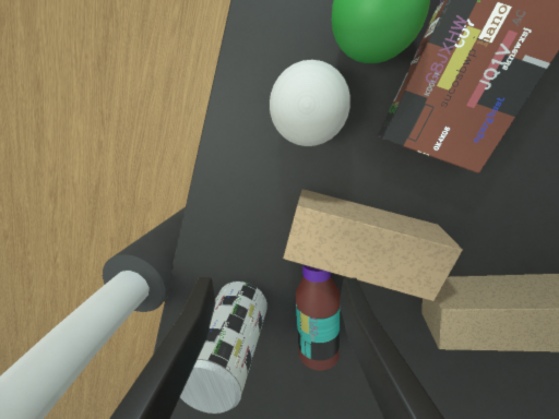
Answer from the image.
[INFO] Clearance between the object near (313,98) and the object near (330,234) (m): 0.050
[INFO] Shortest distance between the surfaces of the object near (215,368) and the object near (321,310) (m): 0.041
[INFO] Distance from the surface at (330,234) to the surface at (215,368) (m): 0.152
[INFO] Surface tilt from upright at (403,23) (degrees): 53
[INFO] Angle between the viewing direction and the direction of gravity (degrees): 23
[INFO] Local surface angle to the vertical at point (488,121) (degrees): 90
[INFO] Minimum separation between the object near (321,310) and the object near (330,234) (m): 0.009
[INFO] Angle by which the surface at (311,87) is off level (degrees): 21
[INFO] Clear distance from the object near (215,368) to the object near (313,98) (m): 0.186
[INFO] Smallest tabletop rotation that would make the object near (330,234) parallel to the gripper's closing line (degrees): 12
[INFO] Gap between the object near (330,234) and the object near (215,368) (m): 0.085
